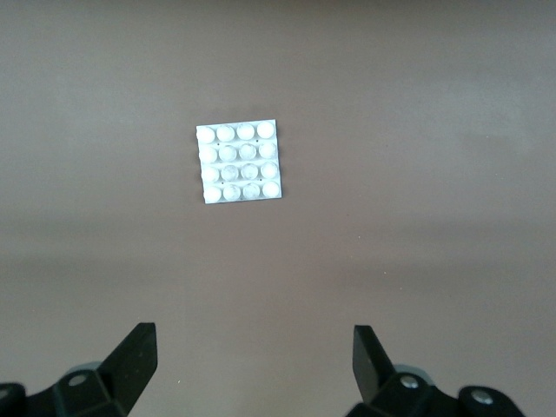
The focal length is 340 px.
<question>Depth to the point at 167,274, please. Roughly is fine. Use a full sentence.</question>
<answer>The point at 167,274 lies at roughly 59 centimetres from the camera.</answer>
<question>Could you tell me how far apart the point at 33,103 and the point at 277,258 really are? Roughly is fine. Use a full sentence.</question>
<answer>The straight-line distance between the point at 33,103 and the point at 277,258 is 47 centimetres.</answer>
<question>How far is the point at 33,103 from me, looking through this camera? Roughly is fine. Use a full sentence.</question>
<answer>The depth at the point at 33,103 is 54 centimetres.</answer>
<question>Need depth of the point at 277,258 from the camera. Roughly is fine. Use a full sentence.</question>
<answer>The point at 277,258 lies at roughly 58 centimetres from the camera.</answer>
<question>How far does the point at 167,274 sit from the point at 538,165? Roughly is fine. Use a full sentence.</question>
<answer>The distance of the point at 538,165 from the point at 167,274 is about 65 centimetres.</answer>
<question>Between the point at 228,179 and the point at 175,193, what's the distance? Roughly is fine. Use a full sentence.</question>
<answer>Measured point to point, the point at 228,179 and the point at 175,193 are 9 centimetres apart.</answer>
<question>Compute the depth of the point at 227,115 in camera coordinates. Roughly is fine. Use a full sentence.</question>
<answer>The range from the camera to the point at 227,115 is 54 centimetres.</answer>
